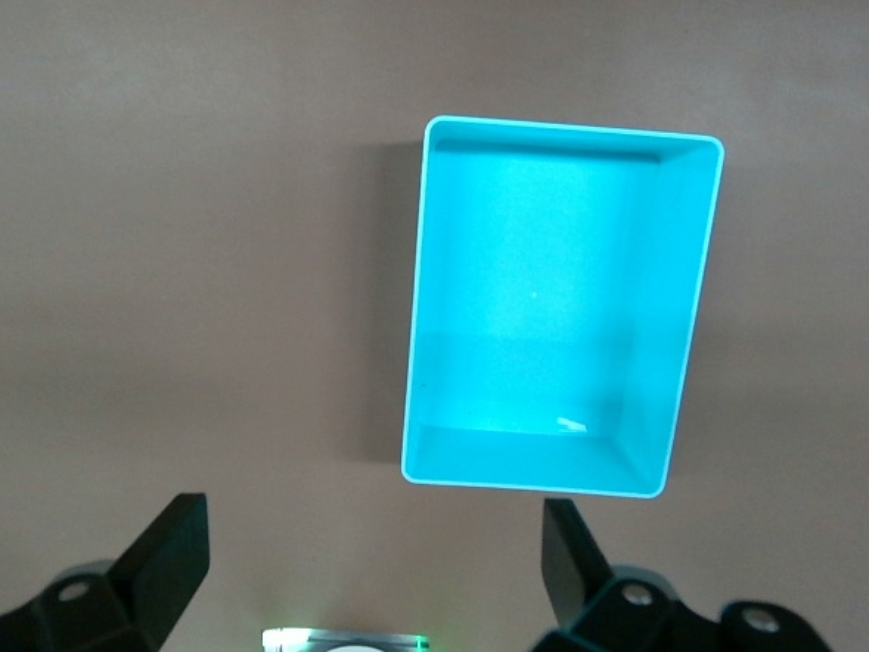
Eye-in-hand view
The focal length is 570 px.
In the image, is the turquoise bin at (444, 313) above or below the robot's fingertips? Above.
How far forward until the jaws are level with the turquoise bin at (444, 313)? 41.8cm.
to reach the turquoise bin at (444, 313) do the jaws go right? Yes.
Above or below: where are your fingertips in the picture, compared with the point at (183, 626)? Above.
